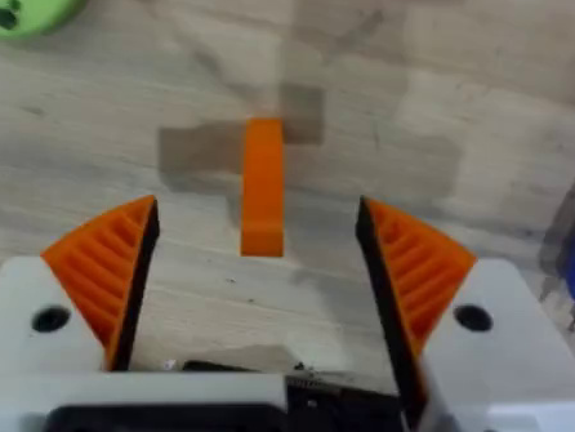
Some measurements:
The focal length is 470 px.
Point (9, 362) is 20.9 cm above the work surface.
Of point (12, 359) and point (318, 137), point (12, 359) is higher.
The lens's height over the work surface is 27.4 cm.
